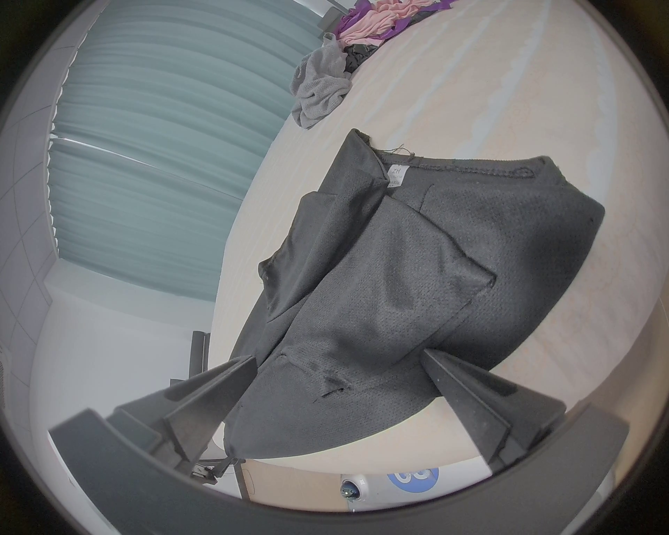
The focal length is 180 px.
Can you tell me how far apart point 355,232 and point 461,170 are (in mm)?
85

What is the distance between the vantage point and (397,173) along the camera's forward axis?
0.410ft

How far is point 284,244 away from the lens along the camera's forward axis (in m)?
0.239

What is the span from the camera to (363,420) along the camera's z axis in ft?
0.299

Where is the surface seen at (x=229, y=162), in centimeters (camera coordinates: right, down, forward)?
(-87.2, -87.8, 124.0)

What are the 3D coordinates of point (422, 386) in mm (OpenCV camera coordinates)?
(45, 61, 77)

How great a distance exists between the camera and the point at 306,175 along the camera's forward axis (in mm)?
278

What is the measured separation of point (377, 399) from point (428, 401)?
30 millimetres

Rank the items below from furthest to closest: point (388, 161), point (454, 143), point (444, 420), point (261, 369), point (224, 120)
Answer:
point (224, 120), point (261, 369), point (388, 161), point (454, 143), point (444, 420)

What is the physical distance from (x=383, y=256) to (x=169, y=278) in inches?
106.02

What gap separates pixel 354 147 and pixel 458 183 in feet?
0.376

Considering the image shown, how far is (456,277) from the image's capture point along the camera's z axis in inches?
2.96

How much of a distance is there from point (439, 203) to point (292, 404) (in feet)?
0.664

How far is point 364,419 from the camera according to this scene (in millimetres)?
91

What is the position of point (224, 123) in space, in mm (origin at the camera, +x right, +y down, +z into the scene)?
(-851, -1108, 1020)

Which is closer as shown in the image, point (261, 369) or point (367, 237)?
point (367, 237)

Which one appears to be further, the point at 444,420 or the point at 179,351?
the point at 179,351

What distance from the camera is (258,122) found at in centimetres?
110.5

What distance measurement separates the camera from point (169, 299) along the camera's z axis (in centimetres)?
179.7

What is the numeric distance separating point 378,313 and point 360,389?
0.165 feet

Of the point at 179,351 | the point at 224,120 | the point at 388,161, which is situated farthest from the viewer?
the point at 179,351

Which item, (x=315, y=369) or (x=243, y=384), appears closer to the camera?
(x=243, y=384)

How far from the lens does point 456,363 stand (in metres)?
0.065
